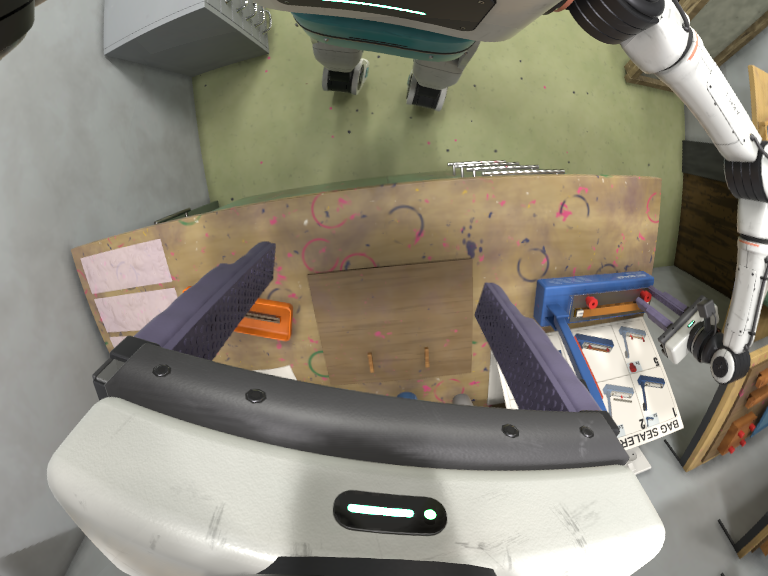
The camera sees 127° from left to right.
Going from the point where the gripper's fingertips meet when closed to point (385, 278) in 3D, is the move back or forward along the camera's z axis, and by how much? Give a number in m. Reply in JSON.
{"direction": "forward", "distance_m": 0.451}

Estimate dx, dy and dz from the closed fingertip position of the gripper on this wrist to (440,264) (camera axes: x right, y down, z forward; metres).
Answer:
(0.110, -0.040, 0.440)

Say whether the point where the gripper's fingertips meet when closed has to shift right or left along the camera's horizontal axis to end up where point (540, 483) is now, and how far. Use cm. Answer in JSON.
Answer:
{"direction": "right", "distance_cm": 3.5}

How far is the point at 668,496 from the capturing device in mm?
485

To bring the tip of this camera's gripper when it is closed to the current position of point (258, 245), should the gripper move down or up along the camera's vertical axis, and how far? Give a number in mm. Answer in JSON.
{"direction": "up", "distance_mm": 20}

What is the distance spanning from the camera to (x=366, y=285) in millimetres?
665

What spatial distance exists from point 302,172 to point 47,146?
1.048 m

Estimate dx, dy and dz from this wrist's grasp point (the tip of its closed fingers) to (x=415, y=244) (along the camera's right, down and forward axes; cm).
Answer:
(6.2, -7.7, 43.3)

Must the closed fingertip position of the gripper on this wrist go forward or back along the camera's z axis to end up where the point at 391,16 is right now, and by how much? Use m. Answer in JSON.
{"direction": "forward", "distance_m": 0.070}

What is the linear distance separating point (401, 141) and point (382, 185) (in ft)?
2.964

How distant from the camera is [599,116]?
1.301 m

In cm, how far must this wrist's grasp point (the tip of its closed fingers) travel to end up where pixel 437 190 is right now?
44.0

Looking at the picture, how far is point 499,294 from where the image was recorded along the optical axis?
190 mm

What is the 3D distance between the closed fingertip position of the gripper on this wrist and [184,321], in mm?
124

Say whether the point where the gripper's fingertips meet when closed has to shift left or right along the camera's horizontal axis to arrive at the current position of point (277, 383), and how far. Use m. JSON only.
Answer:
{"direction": "left", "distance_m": 0.021}

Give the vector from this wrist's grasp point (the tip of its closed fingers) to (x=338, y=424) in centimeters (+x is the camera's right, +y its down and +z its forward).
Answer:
(-0.6, 3.3, -14.1)

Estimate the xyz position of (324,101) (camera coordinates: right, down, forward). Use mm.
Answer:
(-254, -797, 1316)

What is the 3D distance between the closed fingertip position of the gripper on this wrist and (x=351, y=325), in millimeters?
502

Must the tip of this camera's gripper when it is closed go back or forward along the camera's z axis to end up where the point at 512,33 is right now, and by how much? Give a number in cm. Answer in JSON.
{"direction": "forward", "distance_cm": 6.6}

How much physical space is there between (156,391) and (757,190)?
585mm
